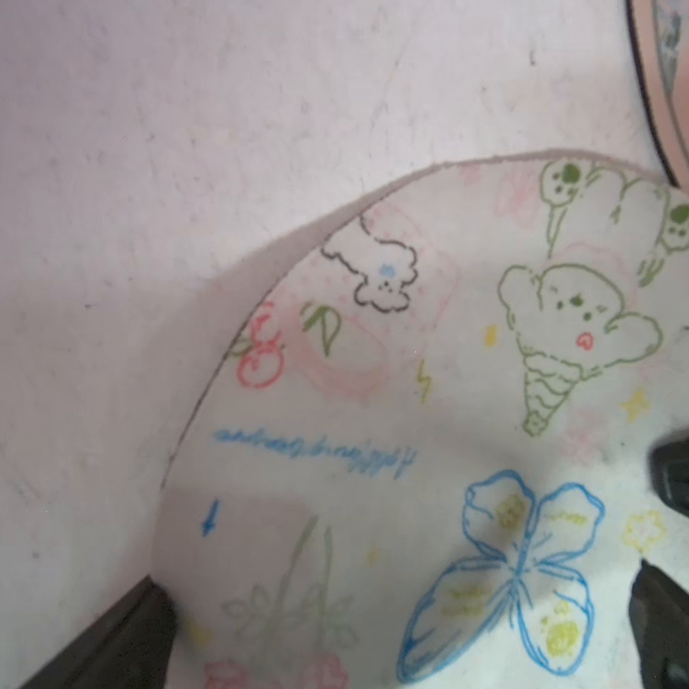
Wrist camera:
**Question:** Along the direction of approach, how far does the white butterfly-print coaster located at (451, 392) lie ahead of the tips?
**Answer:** 0.024 meters along the approach axis.

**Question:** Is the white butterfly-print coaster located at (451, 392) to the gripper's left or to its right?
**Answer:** Confirmed: right.

